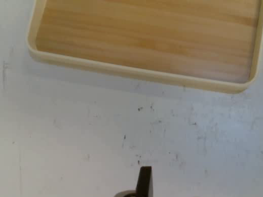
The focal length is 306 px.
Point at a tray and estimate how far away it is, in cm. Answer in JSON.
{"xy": [147, 36], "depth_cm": 39.6}
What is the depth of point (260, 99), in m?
0.384
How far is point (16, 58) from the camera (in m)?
0.398
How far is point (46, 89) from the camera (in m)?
0.391
